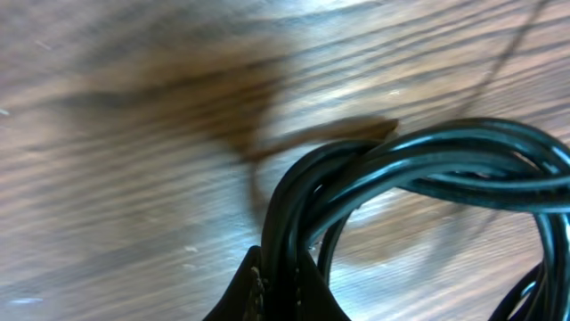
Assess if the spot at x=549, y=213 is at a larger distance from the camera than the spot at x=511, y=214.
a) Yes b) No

b

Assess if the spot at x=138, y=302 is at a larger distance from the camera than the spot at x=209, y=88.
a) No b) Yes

b

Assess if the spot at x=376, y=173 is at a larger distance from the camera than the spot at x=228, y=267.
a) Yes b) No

b

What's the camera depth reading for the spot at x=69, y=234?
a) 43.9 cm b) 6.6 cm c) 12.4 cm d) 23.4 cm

c

